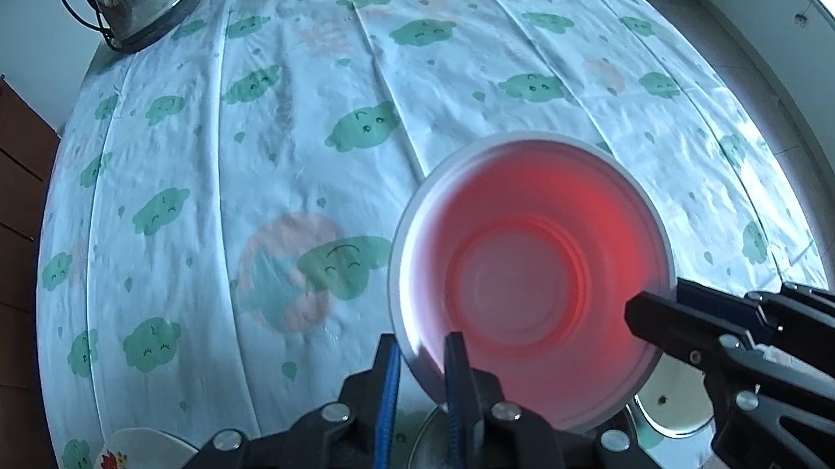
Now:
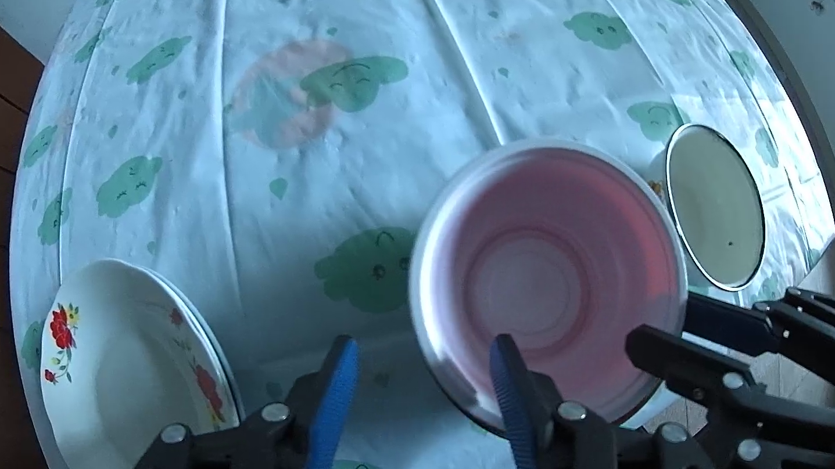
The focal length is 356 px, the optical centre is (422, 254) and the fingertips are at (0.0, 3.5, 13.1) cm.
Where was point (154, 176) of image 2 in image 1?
[175, 341]
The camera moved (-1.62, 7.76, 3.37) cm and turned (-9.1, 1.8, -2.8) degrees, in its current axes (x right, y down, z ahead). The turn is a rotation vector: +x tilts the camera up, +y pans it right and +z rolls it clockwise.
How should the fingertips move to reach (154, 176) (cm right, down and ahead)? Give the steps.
Same point in image 1: (175, 341)
Lens distortion: too large to triangulate
Estimated depth ≈ 19.1 cm
Right of the camera ≈ -18.6 cm
Down from the camera ≈ -5.4 cm
From the fingertips = (right, down, depth) - fingertips = (-18.6, -5.4, 19.1) - (0.0, 3.5, 13.1) = (-18.6, -8.9, 6.0) cm
Between the fingers? no
